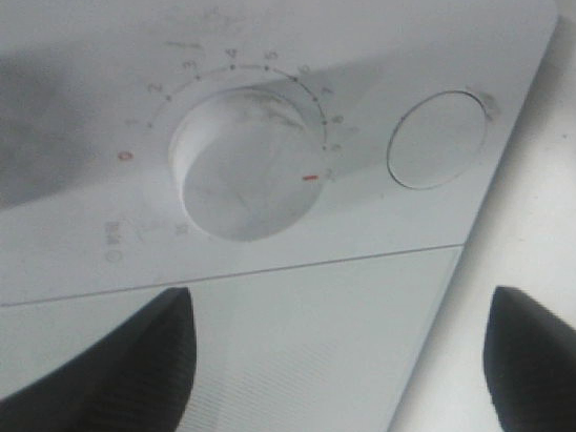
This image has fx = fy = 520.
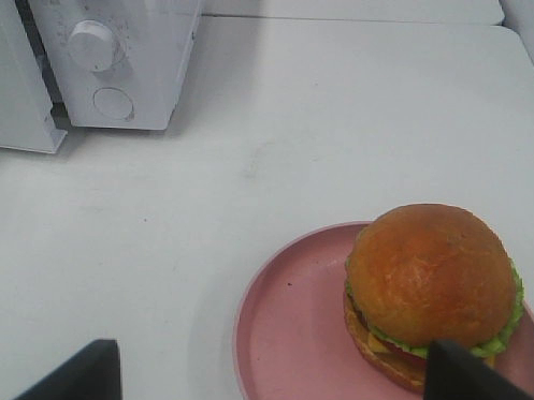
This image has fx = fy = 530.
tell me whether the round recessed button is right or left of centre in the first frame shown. right
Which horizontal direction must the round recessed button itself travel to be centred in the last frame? right
